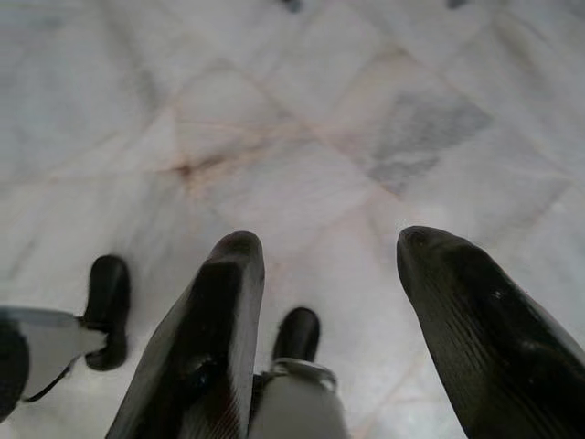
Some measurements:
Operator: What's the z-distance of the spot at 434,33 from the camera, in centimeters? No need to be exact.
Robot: 81cm.
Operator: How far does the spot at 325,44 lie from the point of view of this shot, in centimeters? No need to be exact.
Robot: 78cm.
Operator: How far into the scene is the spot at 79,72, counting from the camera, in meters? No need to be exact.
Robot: 0.82m.
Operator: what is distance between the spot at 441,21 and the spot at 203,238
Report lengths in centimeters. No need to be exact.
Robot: 70cm.
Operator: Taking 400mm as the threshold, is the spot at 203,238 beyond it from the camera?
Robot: Yep.
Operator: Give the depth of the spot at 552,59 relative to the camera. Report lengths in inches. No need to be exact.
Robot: 32in.
